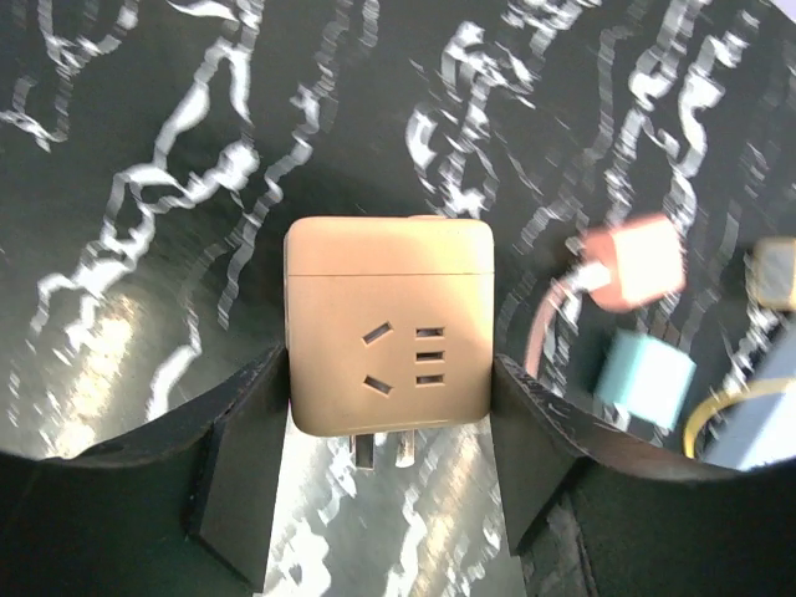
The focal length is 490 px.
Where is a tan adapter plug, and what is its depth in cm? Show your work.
Pixel: (389, 299)
Edge pixels: (388, 218), (388, 430)
Apparent size = 430 - 218 = 212 px
Physical size ≈ 5.6 cm
Distance = focal length · physical size / apparent size = 490 · 5.6 / 212 = 12.9 cm
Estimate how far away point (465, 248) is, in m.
0.128
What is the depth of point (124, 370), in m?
0.202
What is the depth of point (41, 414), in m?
0.193
